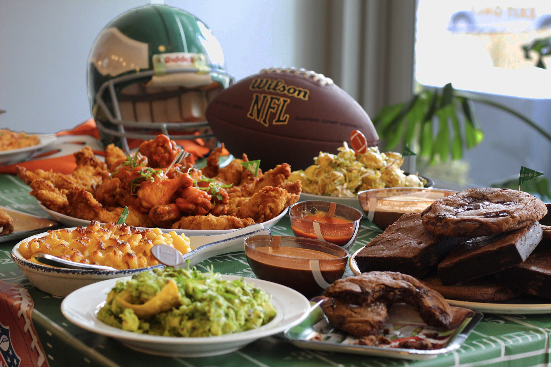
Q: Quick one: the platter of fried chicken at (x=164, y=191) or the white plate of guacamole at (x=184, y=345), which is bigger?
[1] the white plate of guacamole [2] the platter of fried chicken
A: 2
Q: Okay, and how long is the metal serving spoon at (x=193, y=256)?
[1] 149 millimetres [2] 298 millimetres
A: 2
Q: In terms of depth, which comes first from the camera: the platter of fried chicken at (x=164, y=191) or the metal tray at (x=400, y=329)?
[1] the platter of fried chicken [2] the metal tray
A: 2
